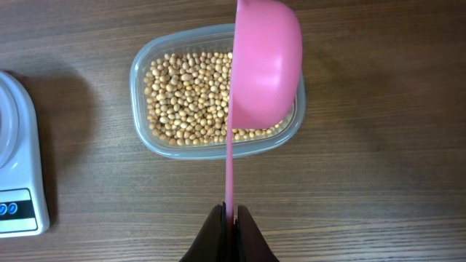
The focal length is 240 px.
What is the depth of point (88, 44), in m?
0.30
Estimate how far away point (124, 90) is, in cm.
29.9
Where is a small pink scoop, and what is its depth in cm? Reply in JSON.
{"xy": [267, 44], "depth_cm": 10.3}
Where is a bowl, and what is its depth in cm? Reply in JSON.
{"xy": [211, 38], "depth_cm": 22.5}
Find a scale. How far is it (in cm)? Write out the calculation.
Location: (25, 221)
Edge pixels: (24, 89), (24, 235)
Apparent size = 235 - 89 = 146 px
True size ≈ 18.3 cm
Distance from the camera = focal length · true size / apparent size = 240 · 18.3 / 146 = 30.1 cm
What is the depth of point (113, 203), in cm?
29.9
